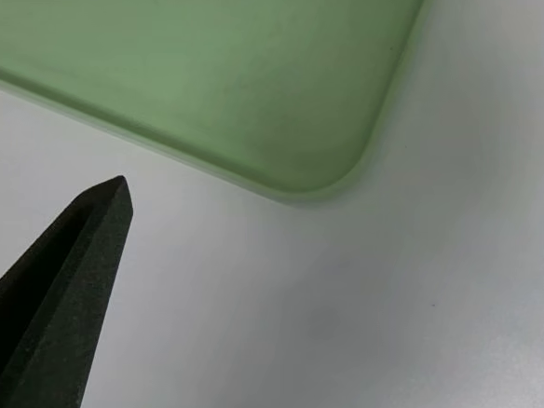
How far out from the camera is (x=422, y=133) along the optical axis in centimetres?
26.1

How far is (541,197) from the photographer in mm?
246

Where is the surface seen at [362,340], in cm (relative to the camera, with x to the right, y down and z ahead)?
(4.0, 6.0, 26.3)

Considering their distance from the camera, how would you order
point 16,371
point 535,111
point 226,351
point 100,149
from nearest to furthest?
point 16,371
point 535,111
point 226,351
point 100,149

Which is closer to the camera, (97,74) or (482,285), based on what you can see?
(482,285)

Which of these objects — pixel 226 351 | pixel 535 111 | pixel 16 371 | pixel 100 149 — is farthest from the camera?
pixel 100 149

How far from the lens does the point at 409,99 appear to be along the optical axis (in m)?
0.264

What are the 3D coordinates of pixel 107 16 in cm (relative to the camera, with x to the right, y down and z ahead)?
(-8.0, -9.2, 30.6)

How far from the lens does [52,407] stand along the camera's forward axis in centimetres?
8.5

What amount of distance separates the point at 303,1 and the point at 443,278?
140 millimetres

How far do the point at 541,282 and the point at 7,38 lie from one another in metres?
0.285

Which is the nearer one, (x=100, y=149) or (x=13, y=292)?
(x=13, y=292)

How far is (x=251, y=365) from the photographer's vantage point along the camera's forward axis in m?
0.277

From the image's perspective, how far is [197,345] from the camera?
285 millimetres

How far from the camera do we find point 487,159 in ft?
0.830

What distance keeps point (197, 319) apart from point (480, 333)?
12.8 centimetres

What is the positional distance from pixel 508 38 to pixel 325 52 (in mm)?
79

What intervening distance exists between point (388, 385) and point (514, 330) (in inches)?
2.30

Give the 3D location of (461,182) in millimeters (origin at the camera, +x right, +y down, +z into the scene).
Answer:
(81, -9, 255)

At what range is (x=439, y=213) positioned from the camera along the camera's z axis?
0.844 ft

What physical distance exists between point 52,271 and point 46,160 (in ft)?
0.772

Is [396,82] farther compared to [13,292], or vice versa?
[396,82]

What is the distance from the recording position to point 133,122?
0.982ft
